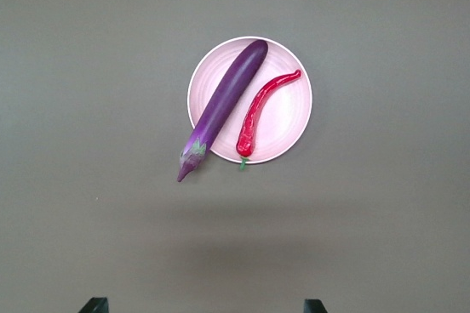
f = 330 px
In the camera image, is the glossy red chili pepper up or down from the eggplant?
Down
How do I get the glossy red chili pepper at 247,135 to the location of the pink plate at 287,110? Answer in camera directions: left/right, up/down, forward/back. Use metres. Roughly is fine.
Right 0.06 meters, then up 0.04 meters, then forward 0.01 meters
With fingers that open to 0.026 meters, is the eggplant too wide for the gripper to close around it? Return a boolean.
True
